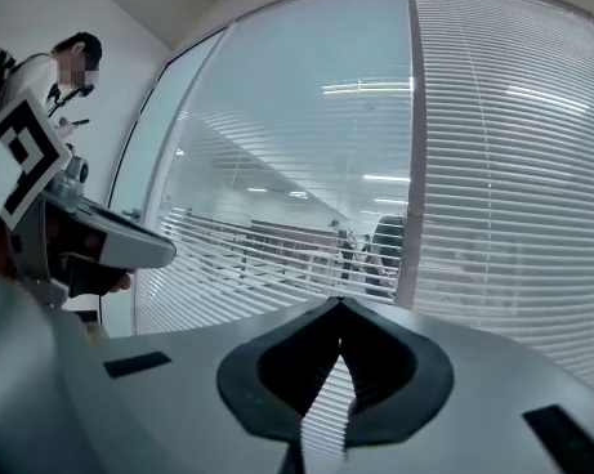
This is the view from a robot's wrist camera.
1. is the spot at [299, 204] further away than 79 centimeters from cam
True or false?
False
